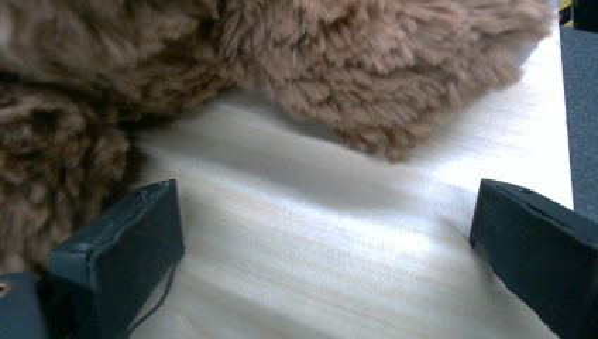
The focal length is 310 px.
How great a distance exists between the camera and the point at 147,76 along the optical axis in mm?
85

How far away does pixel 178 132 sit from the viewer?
11.9 centimetres

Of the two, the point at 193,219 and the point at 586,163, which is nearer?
the point at 193,219

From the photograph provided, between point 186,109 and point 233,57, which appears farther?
point 186,109

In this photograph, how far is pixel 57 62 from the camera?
2.46 inches

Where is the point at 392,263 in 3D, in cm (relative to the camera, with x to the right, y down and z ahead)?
(3.0, 3.0, 9.8)

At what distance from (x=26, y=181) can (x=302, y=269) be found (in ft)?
0.244

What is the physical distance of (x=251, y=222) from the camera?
0.104 metres

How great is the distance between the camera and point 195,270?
0.324 ft

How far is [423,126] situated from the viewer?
9.2 cm

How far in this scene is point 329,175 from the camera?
111mm

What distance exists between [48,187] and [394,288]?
9.7 centimetres

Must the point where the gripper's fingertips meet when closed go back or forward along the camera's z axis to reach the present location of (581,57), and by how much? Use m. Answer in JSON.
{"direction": "forward", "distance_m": 0.866}

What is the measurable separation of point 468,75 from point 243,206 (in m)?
0.078

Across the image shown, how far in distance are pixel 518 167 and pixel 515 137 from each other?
1.3 cm

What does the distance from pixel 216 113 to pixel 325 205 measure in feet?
0.186

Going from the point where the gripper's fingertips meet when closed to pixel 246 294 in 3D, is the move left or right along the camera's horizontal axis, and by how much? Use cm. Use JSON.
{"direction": "left", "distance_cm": 2.5}

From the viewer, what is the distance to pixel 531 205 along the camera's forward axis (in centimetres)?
6.7

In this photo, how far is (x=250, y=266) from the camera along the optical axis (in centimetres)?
9.9

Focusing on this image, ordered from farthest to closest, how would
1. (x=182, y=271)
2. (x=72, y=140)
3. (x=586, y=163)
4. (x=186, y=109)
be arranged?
(x=586, y=163) > (x=186, y=109) > (x=182, y=271) > (x=72, y=140)

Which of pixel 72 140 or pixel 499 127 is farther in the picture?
pixel 499 127

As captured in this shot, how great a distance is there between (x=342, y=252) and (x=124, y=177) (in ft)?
0.271

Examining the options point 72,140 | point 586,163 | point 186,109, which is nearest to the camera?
point 72,140

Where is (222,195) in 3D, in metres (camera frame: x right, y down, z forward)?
(-0.027, 0.009, 0.109)

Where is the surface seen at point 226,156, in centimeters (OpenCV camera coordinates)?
(-2.7, -0.5, 11.5)

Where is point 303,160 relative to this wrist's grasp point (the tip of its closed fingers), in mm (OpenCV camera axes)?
(-7, -10, 1)

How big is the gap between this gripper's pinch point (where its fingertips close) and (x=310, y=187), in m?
0.006
